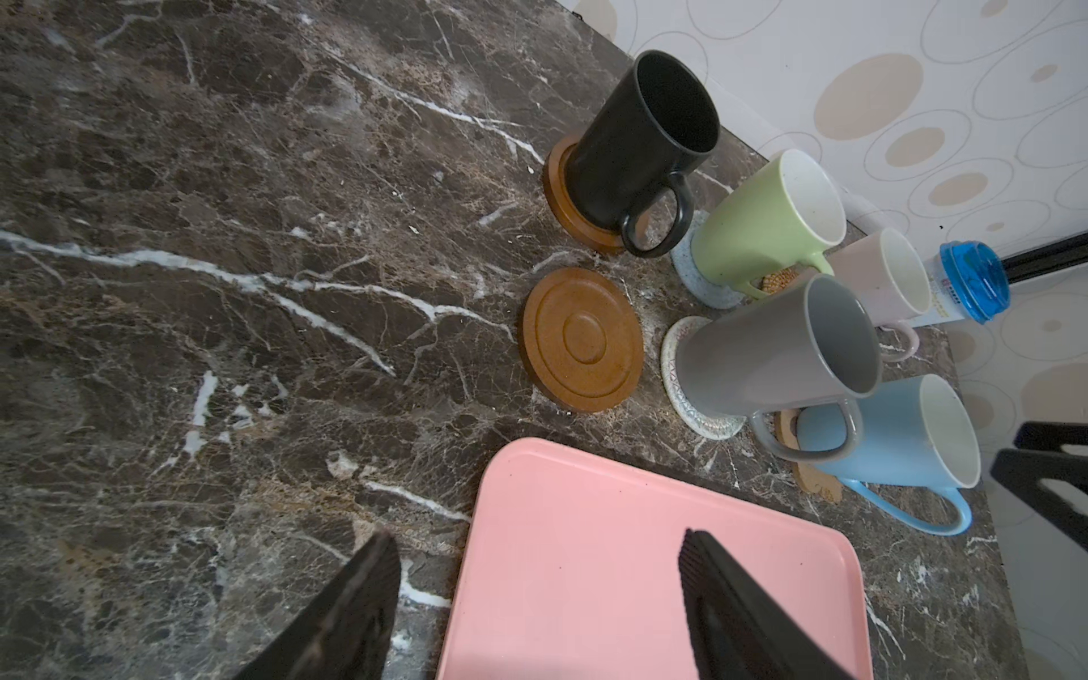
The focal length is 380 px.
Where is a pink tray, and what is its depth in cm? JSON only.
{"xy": [568, 603], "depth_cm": 24.3}
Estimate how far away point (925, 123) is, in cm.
49.1
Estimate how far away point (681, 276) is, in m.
0.374
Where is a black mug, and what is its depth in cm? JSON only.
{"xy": [647, 140], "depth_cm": 25.7}
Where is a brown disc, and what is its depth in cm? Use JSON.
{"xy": [579, 322], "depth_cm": 30.1}
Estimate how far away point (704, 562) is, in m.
0.085
